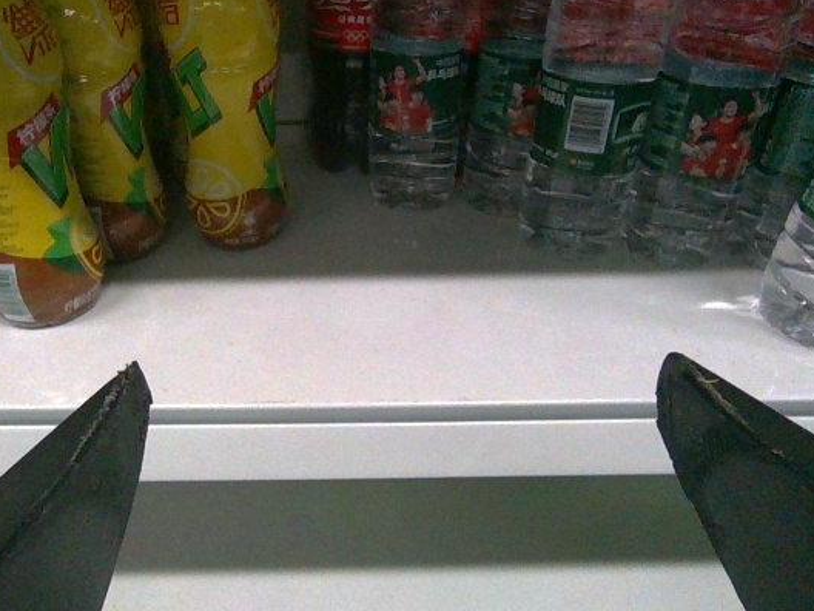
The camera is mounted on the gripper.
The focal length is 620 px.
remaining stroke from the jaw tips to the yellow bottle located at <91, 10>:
26.0 cm
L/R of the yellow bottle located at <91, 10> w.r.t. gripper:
Left
